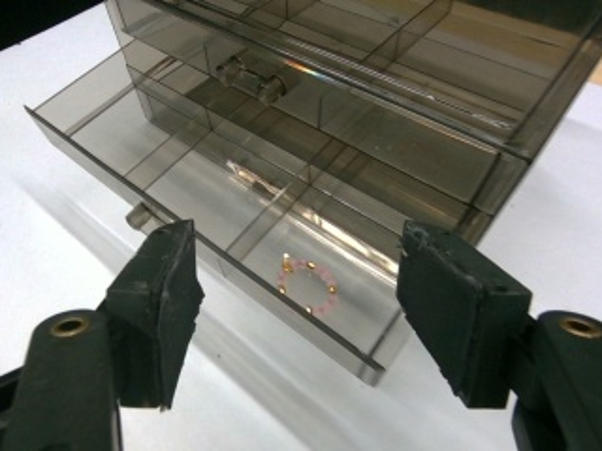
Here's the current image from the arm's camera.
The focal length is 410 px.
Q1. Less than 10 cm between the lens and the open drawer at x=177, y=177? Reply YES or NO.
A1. NO.

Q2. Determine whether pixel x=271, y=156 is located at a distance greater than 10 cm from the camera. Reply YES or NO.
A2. YES.

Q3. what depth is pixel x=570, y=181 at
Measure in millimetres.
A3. The depth is 263 mm.

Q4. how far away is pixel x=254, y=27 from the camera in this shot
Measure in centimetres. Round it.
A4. Depth: 18 cm.

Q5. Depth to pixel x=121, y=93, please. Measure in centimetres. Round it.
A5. Somewhere near 25 cm.

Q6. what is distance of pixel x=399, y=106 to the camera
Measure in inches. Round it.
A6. It's about 6 in away.

